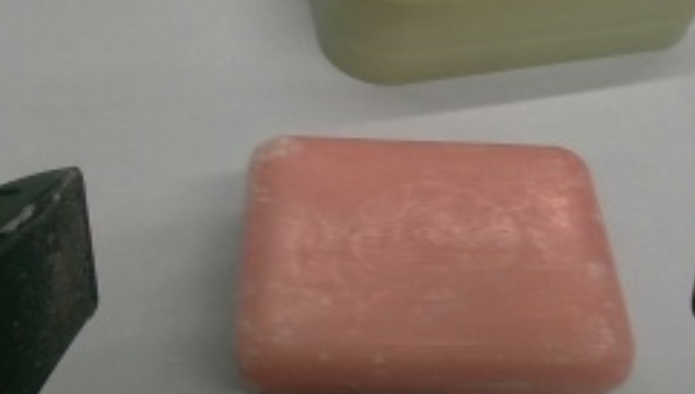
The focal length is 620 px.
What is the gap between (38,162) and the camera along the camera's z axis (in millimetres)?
159

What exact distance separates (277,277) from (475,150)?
51mm

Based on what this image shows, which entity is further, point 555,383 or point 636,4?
point 636,4

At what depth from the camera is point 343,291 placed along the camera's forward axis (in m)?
0.12

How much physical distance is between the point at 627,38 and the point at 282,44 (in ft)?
0.34

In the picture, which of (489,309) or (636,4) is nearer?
(489,309)

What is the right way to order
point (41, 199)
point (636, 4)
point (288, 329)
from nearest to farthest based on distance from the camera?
1. point (41, 199)
2. point (288, 329)
3. point (636, 4)

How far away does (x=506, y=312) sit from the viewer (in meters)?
0.12

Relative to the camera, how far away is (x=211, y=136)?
0.17 m

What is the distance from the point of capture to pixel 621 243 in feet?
0.53

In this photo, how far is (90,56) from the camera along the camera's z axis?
0.580 feet

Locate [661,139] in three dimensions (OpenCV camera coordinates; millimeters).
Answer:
(90, -17, 179)

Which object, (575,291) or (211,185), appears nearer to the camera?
(575,291)

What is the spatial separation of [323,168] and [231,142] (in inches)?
1.87

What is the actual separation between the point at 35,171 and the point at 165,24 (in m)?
0.06

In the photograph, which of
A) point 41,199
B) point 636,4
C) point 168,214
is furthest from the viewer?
point 636,4

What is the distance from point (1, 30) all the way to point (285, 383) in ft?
0.46

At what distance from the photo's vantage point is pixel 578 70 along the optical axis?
0.19 metres

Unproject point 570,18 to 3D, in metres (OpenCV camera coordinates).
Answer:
(0.063, -0.050, 0.174)

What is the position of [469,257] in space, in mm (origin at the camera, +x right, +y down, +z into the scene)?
(23, 11, 121)

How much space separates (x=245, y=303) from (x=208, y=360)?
1.20 inches

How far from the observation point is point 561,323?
116 mm

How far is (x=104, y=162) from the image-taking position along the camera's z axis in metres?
0.16
